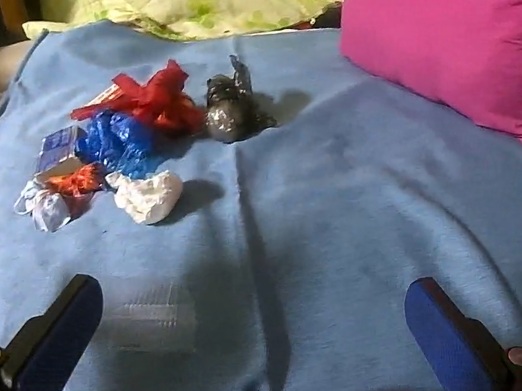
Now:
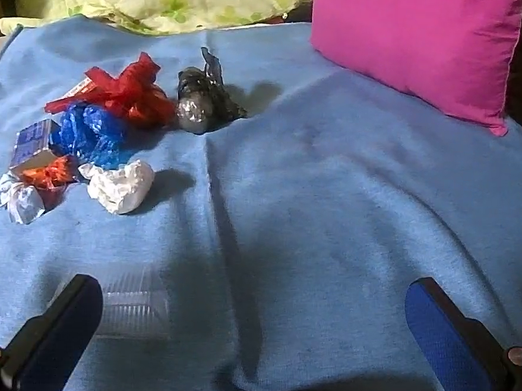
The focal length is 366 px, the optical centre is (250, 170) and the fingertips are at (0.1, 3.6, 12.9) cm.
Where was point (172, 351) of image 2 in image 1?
[197, 365]
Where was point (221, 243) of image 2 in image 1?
[249, 256]
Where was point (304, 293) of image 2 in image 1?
[332, 308]
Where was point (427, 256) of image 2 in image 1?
[457, 271]
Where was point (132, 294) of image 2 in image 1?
[159, 306]
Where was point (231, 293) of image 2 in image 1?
[259, 307]
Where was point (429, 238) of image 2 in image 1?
[459, 252]
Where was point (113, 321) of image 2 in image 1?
[138, 333]
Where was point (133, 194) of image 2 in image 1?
[161, 205]
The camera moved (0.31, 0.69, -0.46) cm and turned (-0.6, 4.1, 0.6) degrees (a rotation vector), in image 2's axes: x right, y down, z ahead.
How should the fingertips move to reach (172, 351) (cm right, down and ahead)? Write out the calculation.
Match in image 1: (197, 365)
Lens distortion: too large to triangulate
Depth ≈ 23.5 cm
Right of the camera ≈ -5.6 cm
Down from the camera ≈ 13.0 cm
From the fingertips = (right, down, depth) - fingertips = (-5.6, 13.0, 23.5) - (0.1, 3.6, 12.9) = (-5.7, 9.4, 10.6) cm
If I closed now, would that point be between the fingertips? no
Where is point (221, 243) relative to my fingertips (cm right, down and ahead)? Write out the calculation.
Match in image 1: (249, 256)
Lens distortion: small
Corrected for the turn = (249, 256) rotated by (0.6, -4.1, -0.6) degrees = (224, 252)
Disparity in y = 252 - 243 = 9 px, too small to triangulate
Depth ≈ 30.4 cm
Right of the camera = (x - centre x) × depth / focal length = (221 - 250) × 30.4 / 366 = -2.4 cm
Down from the camera = (y - centre y) × depth / focal length = (243 - 170) × 30.4 / 366 = 6.1 cm
From the fingertips = (right, down, depth) - fingertips = (-2.4, 6.1, 30.4) - (0.1, 3.6, 12.9) = (-2.5, 2.5, 17.5) cm
If I closed now, would that point be between the fingertips? no
